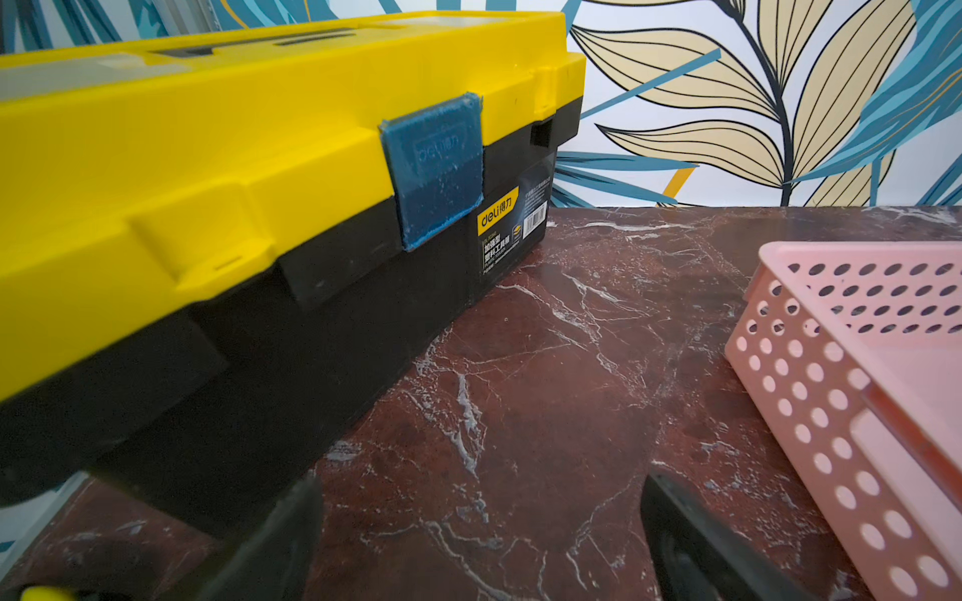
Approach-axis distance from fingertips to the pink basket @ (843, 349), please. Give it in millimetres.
58 millimetres

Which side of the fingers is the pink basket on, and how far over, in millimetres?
right 157 millimetres

